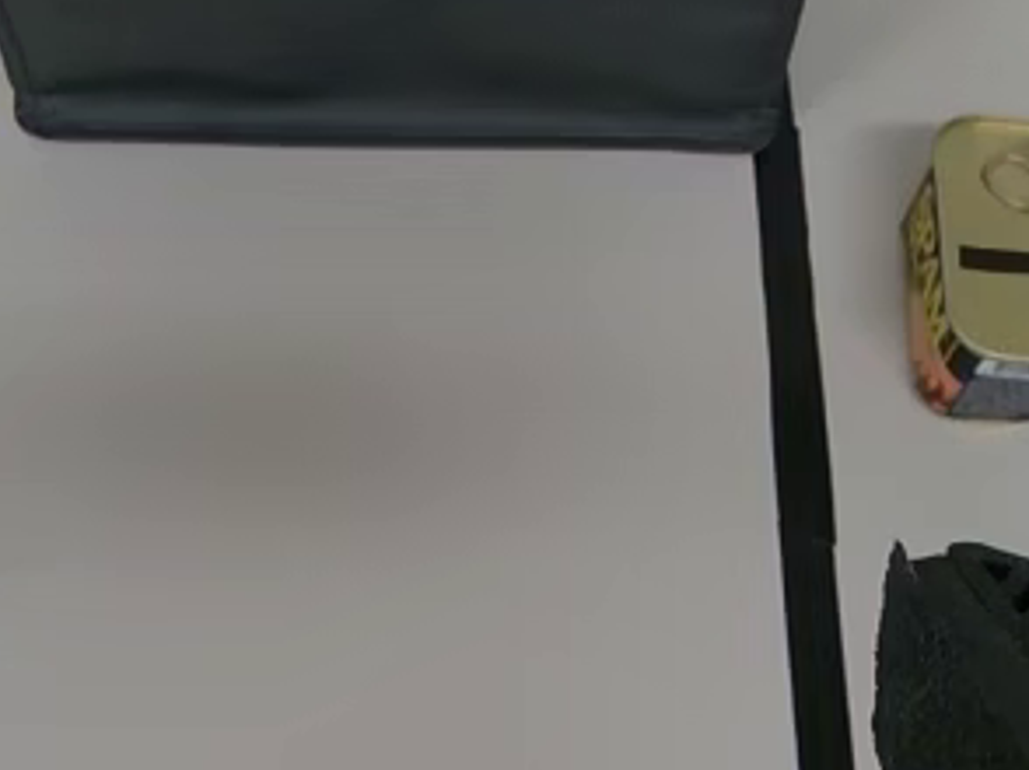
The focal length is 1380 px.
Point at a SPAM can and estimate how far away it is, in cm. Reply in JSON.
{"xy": [1006, 239], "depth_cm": 47.0}
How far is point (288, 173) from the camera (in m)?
0.530
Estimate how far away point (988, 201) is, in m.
0.476
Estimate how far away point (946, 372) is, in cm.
47.1
